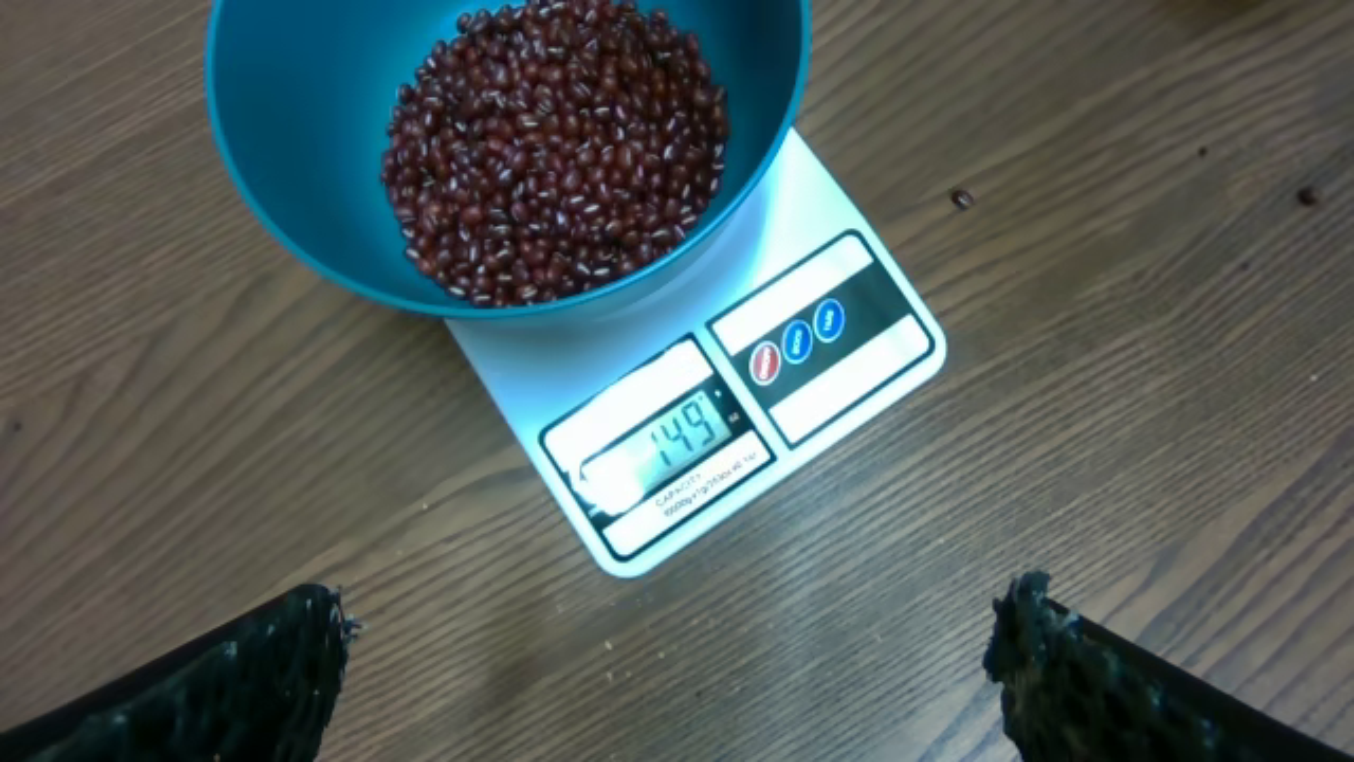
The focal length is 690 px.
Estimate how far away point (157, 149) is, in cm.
30.2
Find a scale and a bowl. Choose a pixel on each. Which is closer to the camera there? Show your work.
Scale: at (673, 401), depth ≈ 25.0 cm
Bowl: at (312, 60), depth ≈ 21.7 cm
Compare the depths: 21.7 < 25.0
Closer to the camera: bowl
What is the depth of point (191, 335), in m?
0.283
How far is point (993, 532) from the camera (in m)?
0.255
